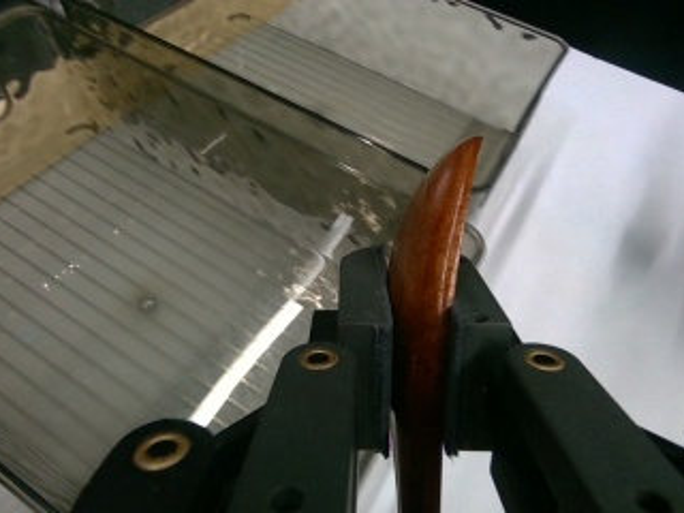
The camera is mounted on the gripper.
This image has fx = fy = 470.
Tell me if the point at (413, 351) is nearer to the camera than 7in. yes
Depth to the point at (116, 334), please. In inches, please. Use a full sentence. From the viewpoint of this photo, the point at (116, 334) is 8.9in away.
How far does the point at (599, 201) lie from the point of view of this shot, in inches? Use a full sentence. From where the picture was taken, the point at (599, 201) is about 12.0in away.
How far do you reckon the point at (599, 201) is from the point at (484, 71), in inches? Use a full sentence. Measured point to point, the point at (599, 201) and the point at (484, 71) are 4.7in apart.
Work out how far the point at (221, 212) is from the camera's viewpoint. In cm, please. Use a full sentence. The camera is separated from the point at (221, 212) by 27.2cm.
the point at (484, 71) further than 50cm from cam no
